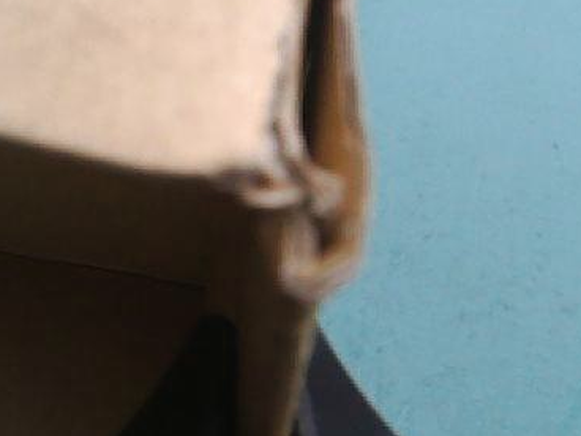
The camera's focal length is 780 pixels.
[INFO] lens-to-point at (x=550, y=349) distance (cm): 26
[INFO] lens-to-point at (x=458, y=311) distance (cm): 27
[INFO] lens-to-point at (x=501, y=172) distance (cm): 30
[INFO] lens-to-point at (x=406, y=157) distance (cm): 30
[INFO] lens-to-point at (x=534, y=424) distance (cm): 25
[INFO] lens-to-point at (x=460, y=383) distance (cm): 25
